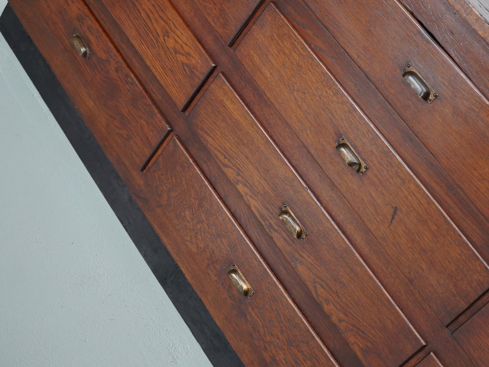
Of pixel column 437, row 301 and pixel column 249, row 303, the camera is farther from pixel column 249, row 303.
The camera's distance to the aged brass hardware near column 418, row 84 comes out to 4.2ft.
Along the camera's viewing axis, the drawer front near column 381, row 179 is 4.4ft out.
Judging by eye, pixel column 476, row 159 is 4.1ft from the camera.
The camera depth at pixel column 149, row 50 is 5.4ft.
